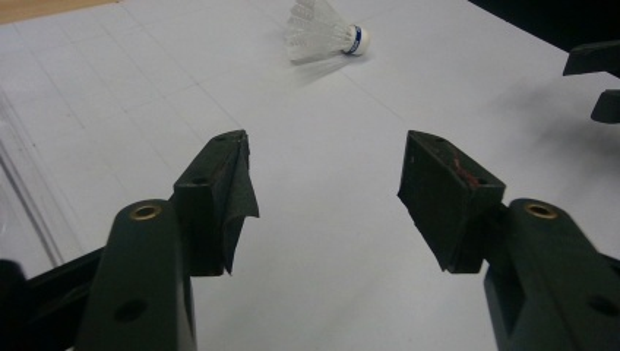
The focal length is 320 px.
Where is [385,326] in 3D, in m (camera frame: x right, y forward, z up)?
(0.041, 0.175, -0.084)

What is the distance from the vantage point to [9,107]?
224 mm

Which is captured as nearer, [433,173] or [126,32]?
[433,173]

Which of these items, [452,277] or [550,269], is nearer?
[550,269]

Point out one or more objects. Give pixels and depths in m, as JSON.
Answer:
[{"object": "white shuttlecock", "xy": [322, 34], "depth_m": 0.288}]

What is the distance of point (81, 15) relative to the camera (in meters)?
0.300

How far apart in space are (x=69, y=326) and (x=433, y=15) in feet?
1.533

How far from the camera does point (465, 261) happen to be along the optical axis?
0.084 metres

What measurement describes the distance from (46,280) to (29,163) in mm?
189

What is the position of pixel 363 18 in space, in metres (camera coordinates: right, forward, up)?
(0.063, 0.377, 0.188)

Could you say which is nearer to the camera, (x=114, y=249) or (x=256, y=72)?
(x=114, y=249)

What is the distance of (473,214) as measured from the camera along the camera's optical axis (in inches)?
3.09

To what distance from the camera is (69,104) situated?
0.234m

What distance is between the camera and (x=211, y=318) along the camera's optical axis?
0.165 m

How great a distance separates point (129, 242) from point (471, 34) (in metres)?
0.446

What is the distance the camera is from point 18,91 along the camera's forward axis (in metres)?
0.234

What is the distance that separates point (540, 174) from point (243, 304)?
0.257 metres

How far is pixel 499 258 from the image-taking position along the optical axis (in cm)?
7.4
